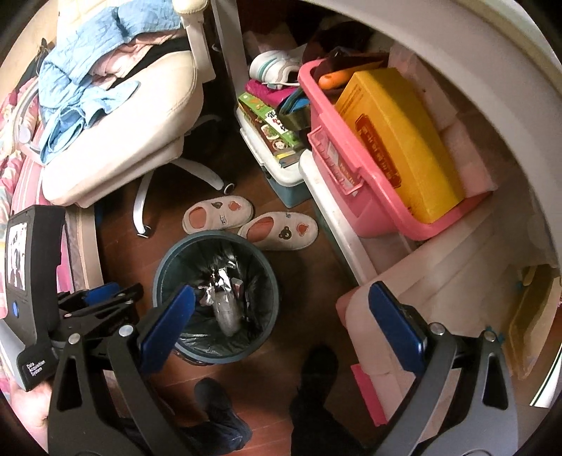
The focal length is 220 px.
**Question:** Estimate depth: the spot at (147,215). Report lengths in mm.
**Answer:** 760

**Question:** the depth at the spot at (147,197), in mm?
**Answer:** 785

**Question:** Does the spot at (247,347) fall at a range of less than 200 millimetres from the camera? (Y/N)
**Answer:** N.

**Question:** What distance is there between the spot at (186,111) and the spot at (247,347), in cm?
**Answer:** 46.2

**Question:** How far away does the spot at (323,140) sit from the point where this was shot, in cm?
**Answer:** 24.9

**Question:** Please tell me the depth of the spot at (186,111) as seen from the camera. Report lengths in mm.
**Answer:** 346

